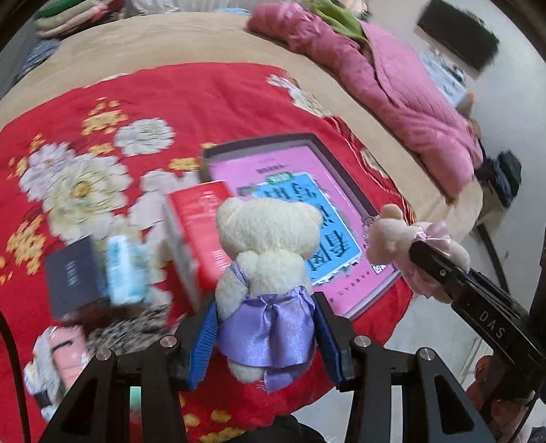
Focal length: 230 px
[request] Is pixel column 161, row 379 or is the red floral blanket at pixel column 195, row 102 the farther one from the camera? Reply in plain English.
[reply] My answer is the red floral blanket at pixel column 195, row 102.
[request] Which of pixel column 176, row 200 or the cream teddy bear at pixel column 269, row 247 is the shorter distance from the camera? Reply in plain English.
[reply] The cream teddy bear at pixel column 269, row 247 is closer.
[request] Which object has the greater depth, the light blue packet at pixel column 124, row 269 or pixel column 435, row 287? Reply in plain English.
[reply] I'd go with the light blue packet at pixel column 124, row 269.
[request] Which is the more faraway one, the red carton at pixel column 198, row 232 or pixel column 352, row 187? Reply in plain English.
[reply] That's pixel column 352, row 187.
